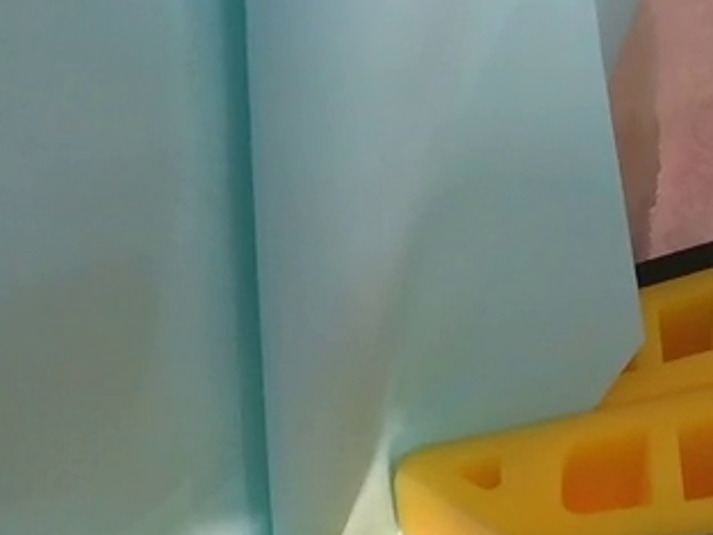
Please report the distance between the lens and the spot at pixel (520, 533). (in cm)

about 8.6 centimetres

6 centimetres: is the spot at pixel (146, 461) farther than that from the camera? True or false?

true

How far apart, point to point, are the spot at pixel (358, 64) and the spot at pixel (520, 533) in cm?

about 4.7 centimetres

From the viewpoint of this shot, is the spot at pixel (418, 92) under 5 centimetres away? True or false?

false

please estimate depth for the spot at pixel (358, 64)
(in cm)

about 8.2 centimetres

What's the depth to the spot at pixel (351, 167) in cm?

about 8.6 centimetres

What's the camera's distance to the spot at pixel (94, 340) in cm?

about 8.1 centimetres

From the camera, how far is the spot at pixel (78, 258) in cm?

about 7.7 centimetres

